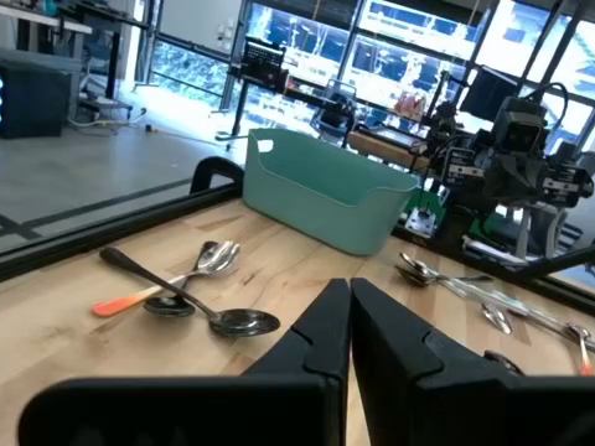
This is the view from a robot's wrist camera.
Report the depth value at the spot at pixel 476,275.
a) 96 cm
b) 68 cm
b) 68 cm
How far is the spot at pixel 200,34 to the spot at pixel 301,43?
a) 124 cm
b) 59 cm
a) 124 cm
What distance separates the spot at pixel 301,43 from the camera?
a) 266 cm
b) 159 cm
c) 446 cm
c) 446 cm
